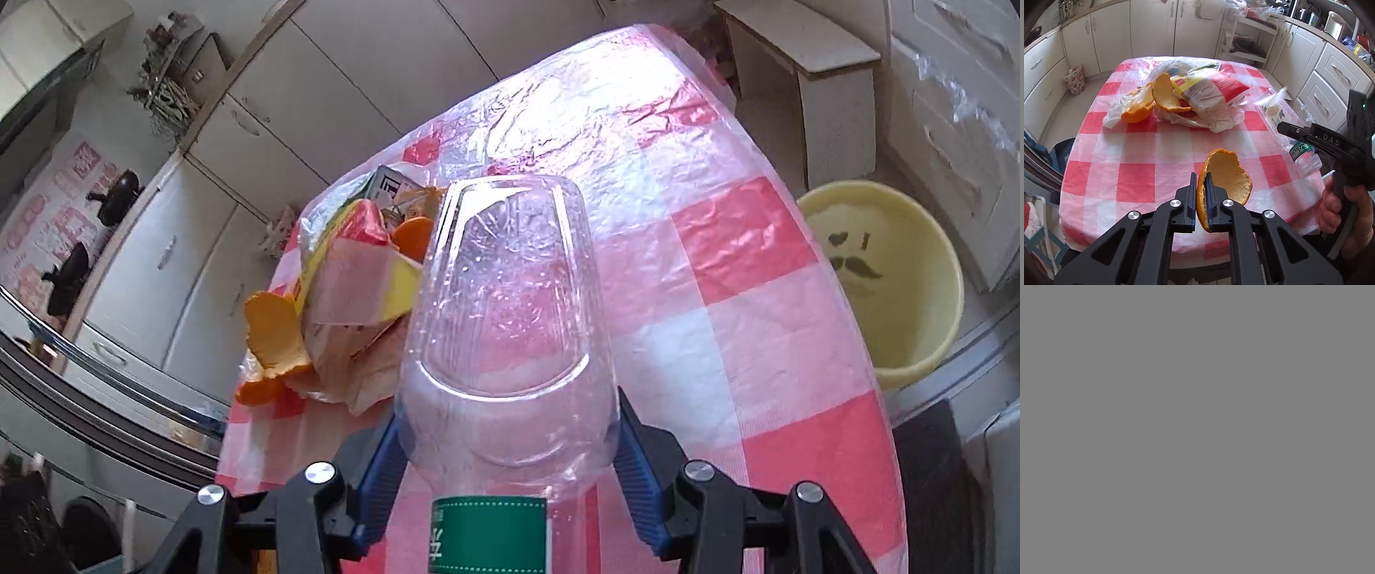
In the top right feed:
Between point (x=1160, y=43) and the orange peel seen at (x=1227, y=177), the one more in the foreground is the orange peel seen at (x=1227, y=177).
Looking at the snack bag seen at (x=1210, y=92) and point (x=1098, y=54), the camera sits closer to the snack bag seen at (x=1210, y=92).
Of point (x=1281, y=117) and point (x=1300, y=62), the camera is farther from point (x=1300, y=62).
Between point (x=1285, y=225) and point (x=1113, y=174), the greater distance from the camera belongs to point (x=1113, y=174).
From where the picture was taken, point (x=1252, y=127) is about twenty-five centimetres away.
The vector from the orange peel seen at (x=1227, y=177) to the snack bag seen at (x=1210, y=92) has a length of fourteen centimetres.
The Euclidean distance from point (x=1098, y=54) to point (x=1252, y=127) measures one hundred thirty-six centimetres.
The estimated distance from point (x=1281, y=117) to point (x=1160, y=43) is one hundred twelve centimetres.
